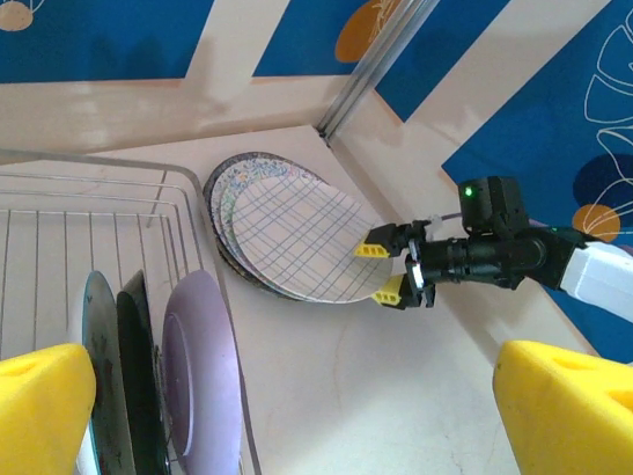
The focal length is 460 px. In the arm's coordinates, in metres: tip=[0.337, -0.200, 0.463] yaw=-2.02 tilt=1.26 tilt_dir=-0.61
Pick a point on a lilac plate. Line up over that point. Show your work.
Lilac plate: at (198, 377)
Spot straight below the gripper: below the image
Gap right in the image ≈ 0.048 m
Gap up in the image ≈ 0.106 m
Image right, in the arm's axes = (cos(yaw), sin(yaw)) = (cos(-2.02), sin(-2.02)) = (-0.434, -0.901)
Image up, in the arm's axes = (-sin(yaw), cos(yaw)) = (0.901, -0.434)
Move = gap right × image right + gap up × image up = 0.048 × (-0.434, -0.901) + 0.106 × (0.901, -0.434) = (0.075, -0.089) m
New position = tip + move = (0.337, -0.200) + (0.075, -0.089) = (0.412, -0.289) m
Distance to move = √(0.075² + (-0.089)²) = 0.116 m
Already lined up (within 0.02 m)? 0.116 ≥ 0.02, so no
